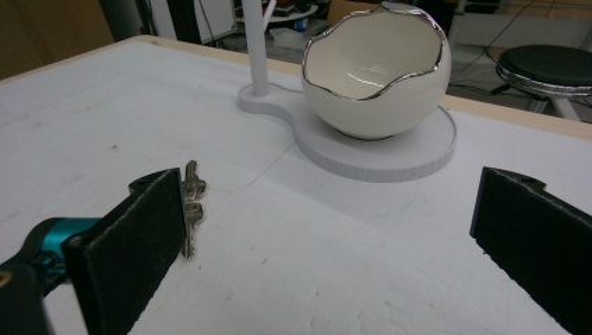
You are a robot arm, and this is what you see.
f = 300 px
In reality, the eggshell-shaped bowl at (377, 60) is 5 in wide.
